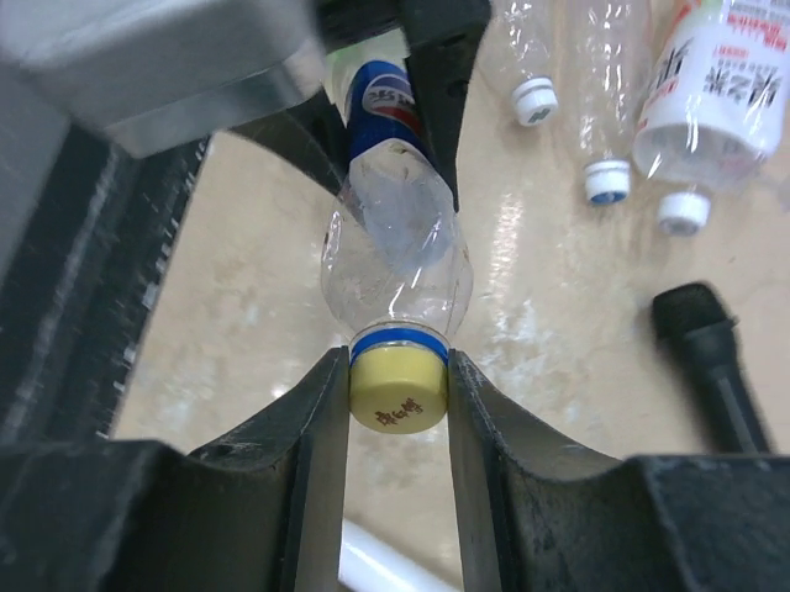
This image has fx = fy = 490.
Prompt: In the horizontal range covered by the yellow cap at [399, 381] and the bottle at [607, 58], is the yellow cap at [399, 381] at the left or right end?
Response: left

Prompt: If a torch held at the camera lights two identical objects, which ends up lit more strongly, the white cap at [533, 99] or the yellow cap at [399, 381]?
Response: the yellow cap

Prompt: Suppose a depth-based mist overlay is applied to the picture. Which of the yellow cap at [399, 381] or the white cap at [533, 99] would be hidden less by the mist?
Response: the yellow cap

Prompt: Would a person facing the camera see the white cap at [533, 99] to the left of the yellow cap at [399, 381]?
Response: yes

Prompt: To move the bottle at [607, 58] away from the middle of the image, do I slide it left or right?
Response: right

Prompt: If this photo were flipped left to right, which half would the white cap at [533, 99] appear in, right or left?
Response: left

